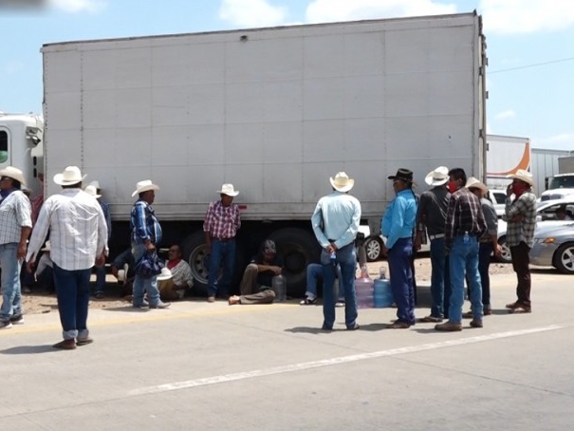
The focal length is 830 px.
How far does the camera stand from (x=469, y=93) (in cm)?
1186

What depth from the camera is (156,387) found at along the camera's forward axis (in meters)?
6.89

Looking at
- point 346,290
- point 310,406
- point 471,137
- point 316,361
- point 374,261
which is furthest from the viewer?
point 374,261

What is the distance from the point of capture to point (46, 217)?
846cm

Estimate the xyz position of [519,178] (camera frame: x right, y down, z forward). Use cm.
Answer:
(317, -50, 1138)

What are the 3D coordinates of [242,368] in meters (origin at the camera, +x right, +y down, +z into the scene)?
(-0.41, 1.42, 7.65)

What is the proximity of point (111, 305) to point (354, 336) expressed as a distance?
4380mm

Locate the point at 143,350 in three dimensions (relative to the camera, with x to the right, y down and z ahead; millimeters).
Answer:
(-1488, 1405, 8538)

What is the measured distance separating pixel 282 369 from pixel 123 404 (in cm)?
175

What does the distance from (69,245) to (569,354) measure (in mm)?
5152

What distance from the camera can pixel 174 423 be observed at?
229 inches

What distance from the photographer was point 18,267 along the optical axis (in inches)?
389

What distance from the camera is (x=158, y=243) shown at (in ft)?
41.8

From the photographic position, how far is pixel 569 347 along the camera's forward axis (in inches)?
343

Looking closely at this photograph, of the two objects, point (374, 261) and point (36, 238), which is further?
point (374, 261)

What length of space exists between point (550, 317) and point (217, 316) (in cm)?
434

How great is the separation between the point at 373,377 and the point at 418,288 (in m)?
7.00

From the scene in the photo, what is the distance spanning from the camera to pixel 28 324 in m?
10.2

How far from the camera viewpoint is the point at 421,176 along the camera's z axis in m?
12.1

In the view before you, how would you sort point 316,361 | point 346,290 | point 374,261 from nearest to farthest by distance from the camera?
point 316,361 < point 346,290 < point 374,261

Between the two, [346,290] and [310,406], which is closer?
[310,406]

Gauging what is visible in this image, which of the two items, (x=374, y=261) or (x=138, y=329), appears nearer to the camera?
(x=138, y=329)

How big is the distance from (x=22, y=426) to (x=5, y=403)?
0.69 metres
